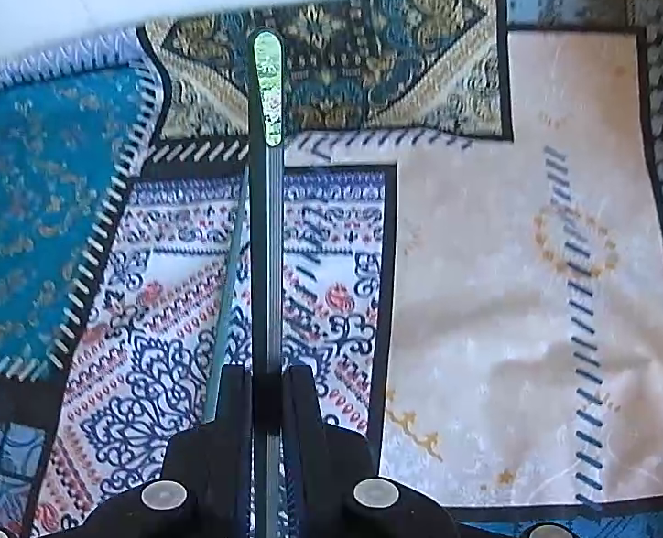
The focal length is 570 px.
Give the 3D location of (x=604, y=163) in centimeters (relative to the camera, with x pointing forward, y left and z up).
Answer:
(32.1, -17.3, 6.3)

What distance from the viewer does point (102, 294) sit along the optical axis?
0.317 metres

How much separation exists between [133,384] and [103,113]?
0.752 ft

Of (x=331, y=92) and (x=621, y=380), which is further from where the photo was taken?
(x=331, y=92)

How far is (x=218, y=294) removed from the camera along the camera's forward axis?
305mm

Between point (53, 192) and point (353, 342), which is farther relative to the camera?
point (53, 192)

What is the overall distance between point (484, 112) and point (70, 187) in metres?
0.289

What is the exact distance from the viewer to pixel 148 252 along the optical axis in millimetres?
326

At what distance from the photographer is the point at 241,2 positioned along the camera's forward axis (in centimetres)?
34.7

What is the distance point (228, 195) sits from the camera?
0.339 metres

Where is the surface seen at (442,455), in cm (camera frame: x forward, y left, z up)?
(24.9, -5.3, -8.6)

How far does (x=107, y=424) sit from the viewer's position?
0.275 metres

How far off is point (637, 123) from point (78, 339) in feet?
1.209

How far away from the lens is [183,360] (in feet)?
0.953

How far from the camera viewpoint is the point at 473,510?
9.24 inches

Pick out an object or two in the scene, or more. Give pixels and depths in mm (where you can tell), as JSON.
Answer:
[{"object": "green chopstick", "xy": [267, 225]}, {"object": "patterned cloth", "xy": [528, 282], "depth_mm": 286}]

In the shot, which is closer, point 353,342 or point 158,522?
point 158,522

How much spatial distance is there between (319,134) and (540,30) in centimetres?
16.2
